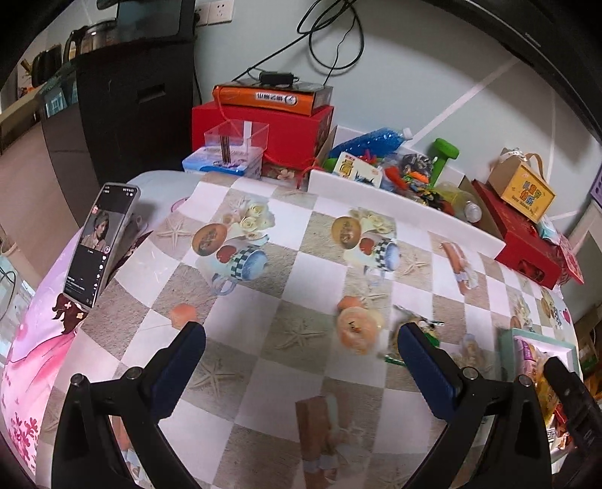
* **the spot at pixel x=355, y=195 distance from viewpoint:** 35 centimeters.
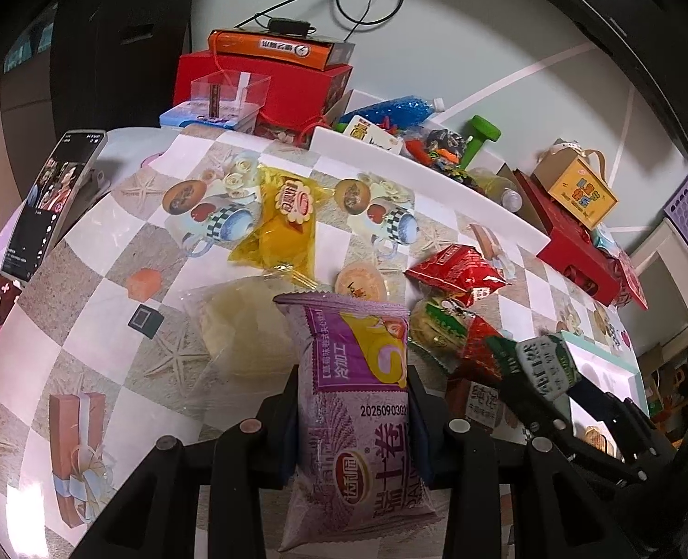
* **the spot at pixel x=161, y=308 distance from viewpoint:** 17 centimeters.
